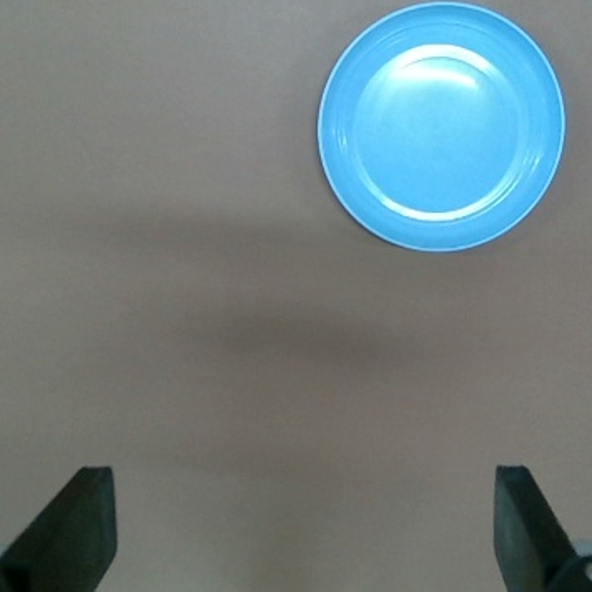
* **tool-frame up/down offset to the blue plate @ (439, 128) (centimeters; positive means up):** 12
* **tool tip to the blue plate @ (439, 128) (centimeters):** 40
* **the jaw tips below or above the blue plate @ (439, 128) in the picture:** below
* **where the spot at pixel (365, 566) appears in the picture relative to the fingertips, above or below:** below
